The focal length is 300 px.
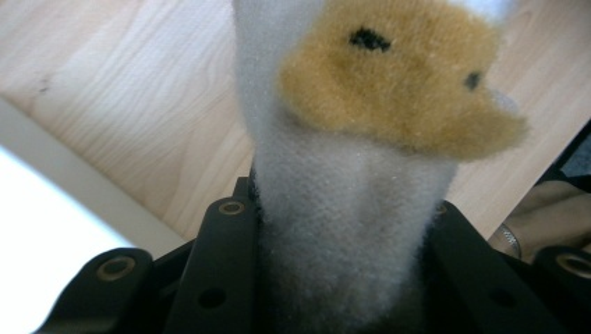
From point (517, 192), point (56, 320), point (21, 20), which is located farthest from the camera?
point (517, 192)

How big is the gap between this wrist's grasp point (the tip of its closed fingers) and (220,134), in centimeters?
14.6

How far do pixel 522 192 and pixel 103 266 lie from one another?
1.115ft

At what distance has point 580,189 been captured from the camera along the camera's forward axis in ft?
1.224

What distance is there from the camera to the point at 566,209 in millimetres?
323

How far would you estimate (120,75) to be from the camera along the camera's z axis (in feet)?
0.736

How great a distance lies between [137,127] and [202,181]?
6.3cm

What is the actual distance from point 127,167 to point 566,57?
405 mm

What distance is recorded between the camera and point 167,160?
23.2 cm

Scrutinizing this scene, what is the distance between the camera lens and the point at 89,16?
219mm

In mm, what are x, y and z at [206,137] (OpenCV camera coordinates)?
(-69, -24, 236)

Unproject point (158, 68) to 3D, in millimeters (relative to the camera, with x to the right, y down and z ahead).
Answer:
(-104, -75, 228)

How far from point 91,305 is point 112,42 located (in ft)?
0.756

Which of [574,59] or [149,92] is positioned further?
[574,59]

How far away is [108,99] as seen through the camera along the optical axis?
0.224 m

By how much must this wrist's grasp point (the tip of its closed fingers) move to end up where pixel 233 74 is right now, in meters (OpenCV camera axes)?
(-0.053, -0.068, 0.129)

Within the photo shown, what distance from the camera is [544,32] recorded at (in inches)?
11.11

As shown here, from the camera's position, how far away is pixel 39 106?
217 millimetres

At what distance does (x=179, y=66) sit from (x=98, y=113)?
0.226 feet

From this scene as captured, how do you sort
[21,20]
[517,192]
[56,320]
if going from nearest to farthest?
[56,320], [21,20], [517,192]

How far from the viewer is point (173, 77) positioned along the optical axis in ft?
0.755

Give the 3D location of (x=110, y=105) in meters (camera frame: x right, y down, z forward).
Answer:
(-0.138, -0.046, 0.224)

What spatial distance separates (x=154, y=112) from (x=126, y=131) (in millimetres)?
25

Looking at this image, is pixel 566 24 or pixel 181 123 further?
pixel 566 24

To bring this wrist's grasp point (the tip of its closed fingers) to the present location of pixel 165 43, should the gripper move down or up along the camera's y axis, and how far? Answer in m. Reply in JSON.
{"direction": "up", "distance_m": 0.089}

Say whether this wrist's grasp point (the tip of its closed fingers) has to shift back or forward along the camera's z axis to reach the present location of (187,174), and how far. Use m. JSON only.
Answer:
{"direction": "forward", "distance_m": 0.128}
